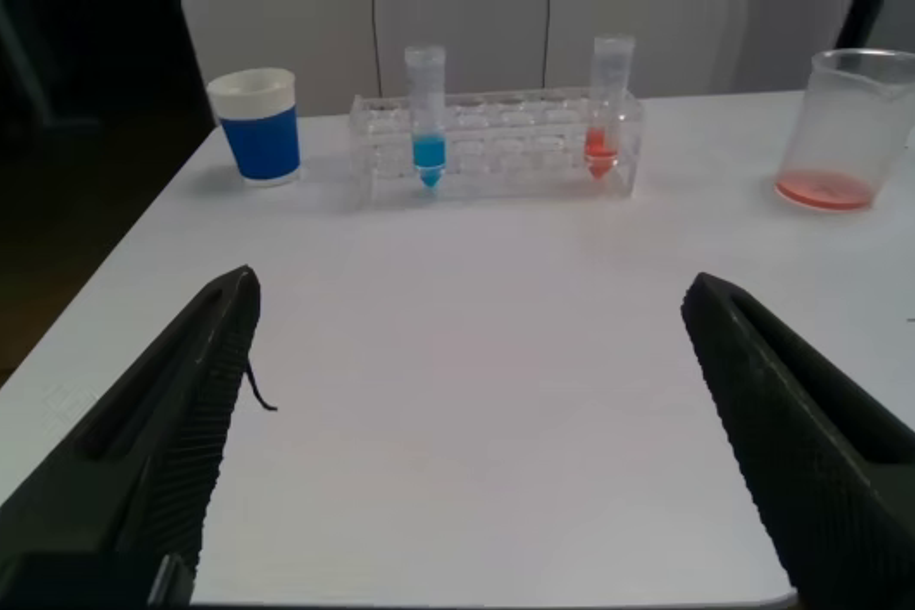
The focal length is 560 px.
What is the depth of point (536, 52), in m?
1.306
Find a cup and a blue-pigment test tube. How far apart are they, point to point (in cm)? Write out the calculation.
Cup: pixel (250, 93), depth ~ 47.0 cm
Blue-pigment test tube: pixel (423, 54), depth ~ 42.9 cm
Gap in the image plane ~ 14.6 cm
Depth gap = 47.0 - 42.9 = 4.1 cm
Distance = sqrt(gap in the image plane**2 + depth gap**2) = sqrt(14.6**2 + 4.1**2) = 15.2 cm
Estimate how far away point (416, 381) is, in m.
0.319
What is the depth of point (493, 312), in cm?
36.3
